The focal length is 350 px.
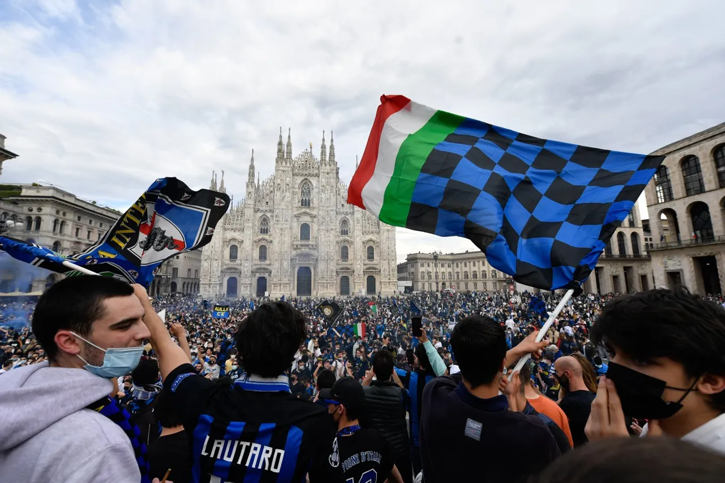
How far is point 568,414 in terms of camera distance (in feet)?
8.57

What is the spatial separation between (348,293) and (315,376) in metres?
30.5

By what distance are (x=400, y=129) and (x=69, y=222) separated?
34.8 meters

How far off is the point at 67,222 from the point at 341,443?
1396 inches

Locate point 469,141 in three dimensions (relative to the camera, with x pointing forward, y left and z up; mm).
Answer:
(3582, -1092, 1020)

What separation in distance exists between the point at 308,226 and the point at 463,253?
39.8 m

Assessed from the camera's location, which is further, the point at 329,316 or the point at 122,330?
the point at 329,316

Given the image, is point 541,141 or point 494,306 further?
point 494,306

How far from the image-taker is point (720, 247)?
1878cm

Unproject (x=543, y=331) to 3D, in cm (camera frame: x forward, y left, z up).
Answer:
(208, -107, -53)

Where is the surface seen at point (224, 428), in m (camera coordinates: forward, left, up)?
(1.57, 0.62, -0.83)

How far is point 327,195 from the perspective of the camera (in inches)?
1489

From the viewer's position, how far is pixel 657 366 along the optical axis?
134 centimetres

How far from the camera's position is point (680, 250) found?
2088cm

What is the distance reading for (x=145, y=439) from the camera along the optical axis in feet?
10.1

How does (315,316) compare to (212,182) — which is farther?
(212,182)

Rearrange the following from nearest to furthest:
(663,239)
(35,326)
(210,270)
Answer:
(35,326), (663,239), (210,270)

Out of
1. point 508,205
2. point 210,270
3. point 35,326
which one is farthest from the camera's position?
point 210,270

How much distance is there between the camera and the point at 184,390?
1669 mm

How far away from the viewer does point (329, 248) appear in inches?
1444

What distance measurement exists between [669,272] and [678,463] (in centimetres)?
2833

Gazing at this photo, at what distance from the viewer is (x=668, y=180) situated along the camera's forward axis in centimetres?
2234

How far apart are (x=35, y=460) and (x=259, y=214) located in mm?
37377
